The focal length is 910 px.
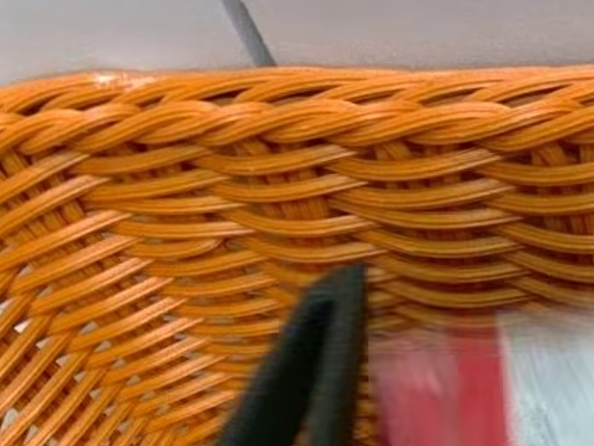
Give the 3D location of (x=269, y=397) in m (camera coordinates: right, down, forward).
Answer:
(-0.003, 0.021, 0.111)

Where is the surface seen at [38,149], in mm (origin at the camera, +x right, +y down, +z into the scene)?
(-44, -12, 171)

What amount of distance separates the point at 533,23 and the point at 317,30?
35 millimetres

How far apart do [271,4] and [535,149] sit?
0.155 ft

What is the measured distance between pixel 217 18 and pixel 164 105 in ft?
0.056

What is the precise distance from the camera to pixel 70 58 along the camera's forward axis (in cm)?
17.3

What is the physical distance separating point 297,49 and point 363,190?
0.025 meters

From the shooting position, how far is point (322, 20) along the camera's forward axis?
15.0 cm

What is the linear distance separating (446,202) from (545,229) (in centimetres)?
1.7

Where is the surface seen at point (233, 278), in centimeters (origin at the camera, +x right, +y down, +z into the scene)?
(-1.2, 1.1, 18.2)

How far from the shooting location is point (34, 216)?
7.02 inches

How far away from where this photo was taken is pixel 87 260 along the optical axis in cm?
18.4

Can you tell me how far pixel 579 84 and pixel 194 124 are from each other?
0.207ft

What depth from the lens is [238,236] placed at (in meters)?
0.174

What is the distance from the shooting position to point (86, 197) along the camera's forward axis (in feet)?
0.580

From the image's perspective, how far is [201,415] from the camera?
20.8 centimetres

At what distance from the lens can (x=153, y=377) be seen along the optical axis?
201mm

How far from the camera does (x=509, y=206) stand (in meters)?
0.146
